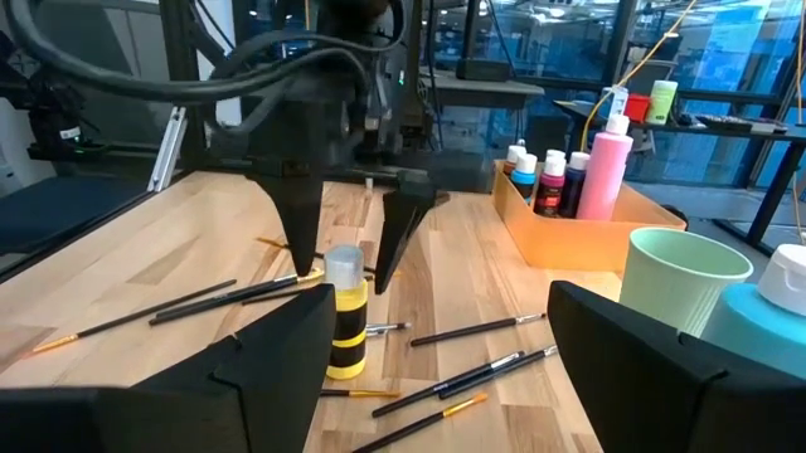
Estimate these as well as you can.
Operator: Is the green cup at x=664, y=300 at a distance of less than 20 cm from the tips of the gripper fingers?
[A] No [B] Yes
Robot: A
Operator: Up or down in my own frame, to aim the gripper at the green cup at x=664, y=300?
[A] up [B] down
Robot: B
